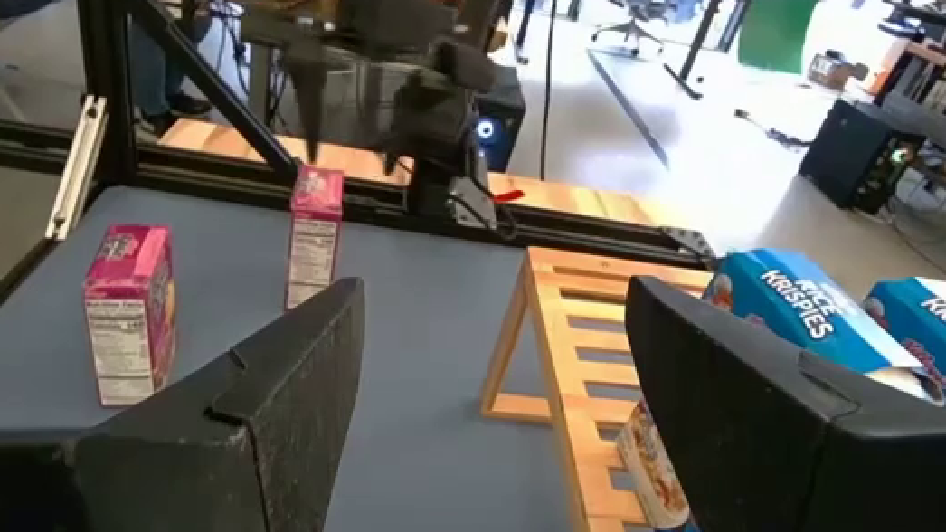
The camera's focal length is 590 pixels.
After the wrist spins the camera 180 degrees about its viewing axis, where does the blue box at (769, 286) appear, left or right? Left.
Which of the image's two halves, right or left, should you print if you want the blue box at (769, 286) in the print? Right.
